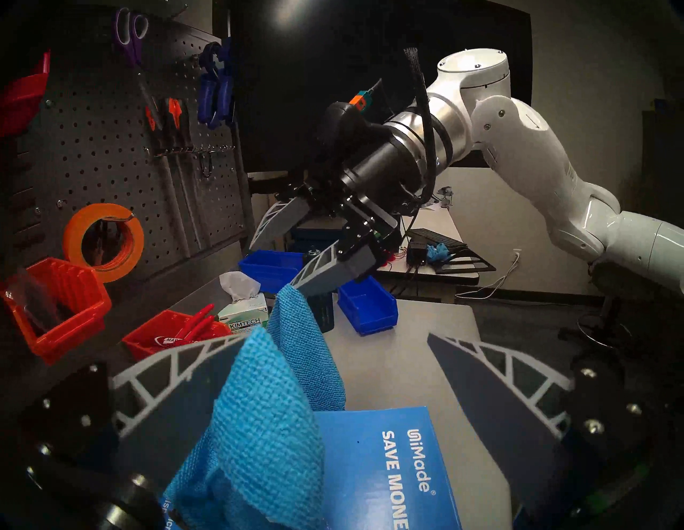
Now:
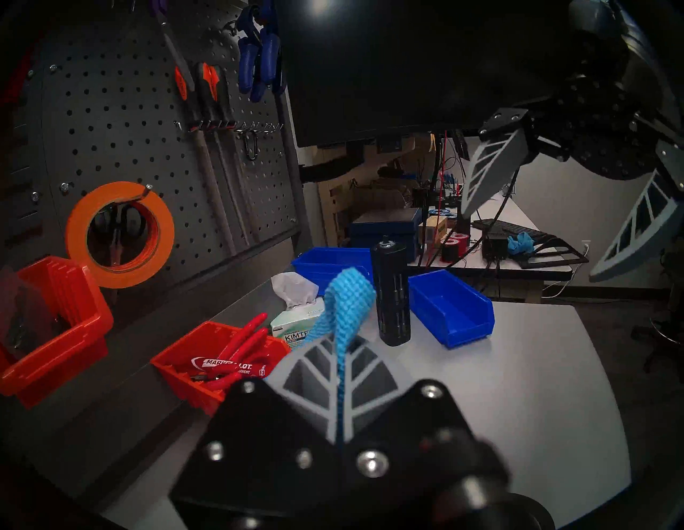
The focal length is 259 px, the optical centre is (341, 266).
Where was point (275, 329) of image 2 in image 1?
[222, 319]
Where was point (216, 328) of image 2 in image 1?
[173, 315]
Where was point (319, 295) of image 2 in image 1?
[261, 291]
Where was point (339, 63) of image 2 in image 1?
[280, 110]
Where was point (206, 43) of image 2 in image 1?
[173, 78]
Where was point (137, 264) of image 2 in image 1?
[116, 264]
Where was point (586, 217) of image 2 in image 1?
[518, 228]
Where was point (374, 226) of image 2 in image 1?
[315, 232]
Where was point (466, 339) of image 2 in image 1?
[375, 329]
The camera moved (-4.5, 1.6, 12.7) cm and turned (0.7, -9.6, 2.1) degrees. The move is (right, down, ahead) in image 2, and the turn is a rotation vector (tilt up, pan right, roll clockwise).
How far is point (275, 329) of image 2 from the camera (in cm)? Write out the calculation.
In image 1: (222, 319)
Lens distortion: small
Corrected for the turn = (222, 319) rotated by (-0.7, 9.6, -2.1) degrees = (273, 322)
Parallax in y = 322 − 329 = -7 px, too small to triangulate
Depth by eye ≈ 50.2 cm
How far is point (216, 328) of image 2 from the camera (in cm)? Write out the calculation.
In image 1: (173, 315)
Lens distortion: too large to triangulate
Depth by eye ≈ 36.7 cm
